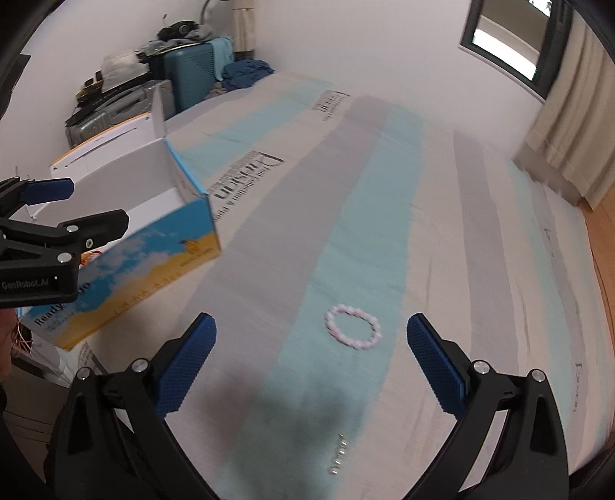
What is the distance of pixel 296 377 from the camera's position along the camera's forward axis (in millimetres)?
263

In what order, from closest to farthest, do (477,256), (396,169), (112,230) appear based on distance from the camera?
(112,230) → (477,256) → (396,169)

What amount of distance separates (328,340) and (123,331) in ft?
0.974

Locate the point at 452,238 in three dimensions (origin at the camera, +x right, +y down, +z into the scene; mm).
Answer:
(312, -27, 469)

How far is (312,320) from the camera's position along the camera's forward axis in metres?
0.312

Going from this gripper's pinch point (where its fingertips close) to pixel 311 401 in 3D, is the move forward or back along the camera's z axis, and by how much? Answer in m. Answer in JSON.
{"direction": "forward", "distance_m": 0.118}

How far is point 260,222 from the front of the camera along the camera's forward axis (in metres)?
0.405

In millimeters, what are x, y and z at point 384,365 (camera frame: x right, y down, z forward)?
(96, 155, 282)

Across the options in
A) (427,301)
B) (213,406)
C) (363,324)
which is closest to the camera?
(213,406)

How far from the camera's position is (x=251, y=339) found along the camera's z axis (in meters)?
0.281

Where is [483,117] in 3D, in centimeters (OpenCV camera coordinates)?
(78.0, -61.1, 75.3)

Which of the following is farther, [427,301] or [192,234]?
[427,301]

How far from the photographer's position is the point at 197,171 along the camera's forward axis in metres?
0.479

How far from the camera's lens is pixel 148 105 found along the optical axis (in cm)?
59.5

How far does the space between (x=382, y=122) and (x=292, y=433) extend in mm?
927

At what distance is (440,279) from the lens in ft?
1.278

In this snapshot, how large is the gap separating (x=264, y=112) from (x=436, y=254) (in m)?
0.706

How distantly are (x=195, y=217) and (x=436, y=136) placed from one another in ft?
2.978

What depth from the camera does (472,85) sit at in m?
0.667

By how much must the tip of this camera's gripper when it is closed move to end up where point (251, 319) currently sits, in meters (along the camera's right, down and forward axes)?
(-0.083, 0.055, 0.168)

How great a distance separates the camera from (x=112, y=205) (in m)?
0.337

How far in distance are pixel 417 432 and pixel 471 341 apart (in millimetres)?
180

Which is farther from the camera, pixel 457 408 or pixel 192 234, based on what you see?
pixel 192 234

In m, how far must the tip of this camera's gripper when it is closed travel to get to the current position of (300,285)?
0.214

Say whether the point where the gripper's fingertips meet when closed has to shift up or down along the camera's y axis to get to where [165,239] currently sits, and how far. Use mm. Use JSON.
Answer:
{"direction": "up", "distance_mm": 51}

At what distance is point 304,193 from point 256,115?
0.442 meters

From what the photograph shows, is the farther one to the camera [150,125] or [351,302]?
[150,125]
